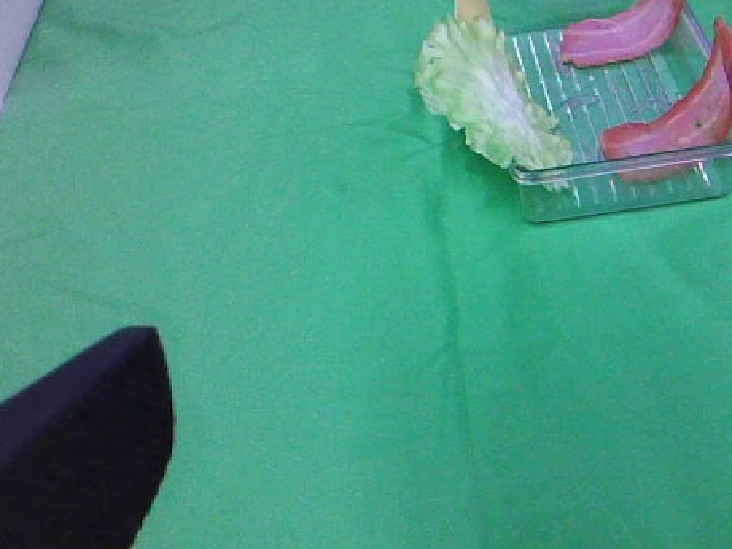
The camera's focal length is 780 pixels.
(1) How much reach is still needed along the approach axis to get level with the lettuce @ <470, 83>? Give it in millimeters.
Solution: about 324mm
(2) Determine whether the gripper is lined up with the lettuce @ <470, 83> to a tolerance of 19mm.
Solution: no
